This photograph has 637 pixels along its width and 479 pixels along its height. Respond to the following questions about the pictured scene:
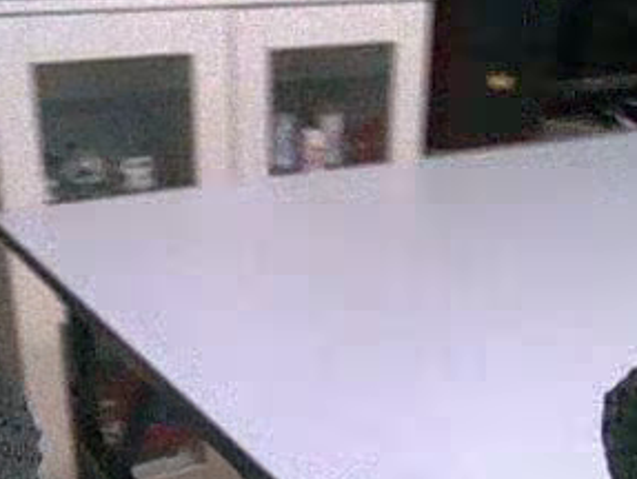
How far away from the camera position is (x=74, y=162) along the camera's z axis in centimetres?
127.5

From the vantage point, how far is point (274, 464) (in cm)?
41.9

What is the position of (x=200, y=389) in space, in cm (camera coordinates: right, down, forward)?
(-6.4, 8.3, 49.0)

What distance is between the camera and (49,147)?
4.109 feet

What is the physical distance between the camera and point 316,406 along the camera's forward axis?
470mm

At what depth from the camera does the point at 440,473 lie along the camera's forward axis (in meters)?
0.409

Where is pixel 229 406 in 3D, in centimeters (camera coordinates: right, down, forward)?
(-4.6, 8.9, 47.1)

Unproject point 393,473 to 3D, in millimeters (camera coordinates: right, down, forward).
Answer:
(35, 108, 409)

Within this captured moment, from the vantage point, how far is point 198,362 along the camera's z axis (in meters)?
0.521

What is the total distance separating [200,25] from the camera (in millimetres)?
1281

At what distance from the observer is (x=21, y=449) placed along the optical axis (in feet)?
0.316

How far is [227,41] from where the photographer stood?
1.311 m
